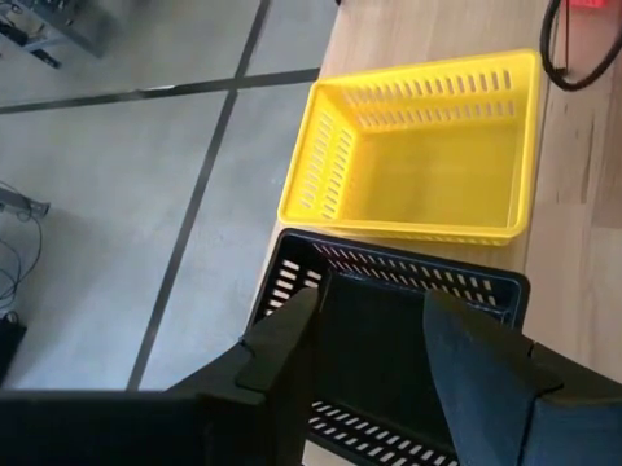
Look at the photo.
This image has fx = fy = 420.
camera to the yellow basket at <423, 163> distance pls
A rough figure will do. 35 cm.
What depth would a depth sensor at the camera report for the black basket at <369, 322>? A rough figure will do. 28 cm.
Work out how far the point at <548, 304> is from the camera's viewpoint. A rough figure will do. 36 cm.
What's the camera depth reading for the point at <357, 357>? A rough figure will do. 28 cm.
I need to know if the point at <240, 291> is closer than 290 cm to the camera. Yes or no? Yes.
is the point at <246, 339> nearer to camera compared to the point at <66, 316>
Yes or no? Yes.
